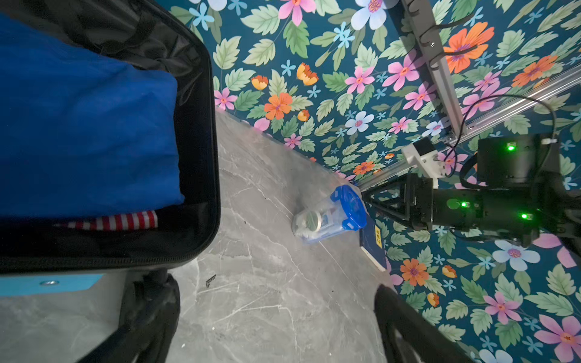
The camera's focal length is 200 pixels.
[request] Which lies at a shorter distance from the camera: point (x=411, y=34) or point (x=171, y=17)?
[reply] point (x=171, y=17)
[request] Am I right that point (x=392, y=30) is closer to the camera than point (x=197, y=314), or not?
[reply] No.
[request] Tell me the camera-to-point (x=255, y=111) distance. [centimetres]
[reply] 53.8
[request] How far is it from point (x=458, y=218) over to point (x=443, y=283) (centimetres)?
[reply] 55.5
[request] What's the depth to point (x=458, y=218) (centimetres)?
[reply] 29.5
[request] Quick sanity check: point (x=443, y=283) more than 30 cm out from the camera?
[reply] Yes.
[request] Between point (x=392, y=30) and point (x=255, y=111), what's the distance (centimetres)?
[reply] 34.4
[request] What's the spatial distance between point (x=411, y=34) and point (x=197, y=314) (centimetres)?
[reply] 62.5
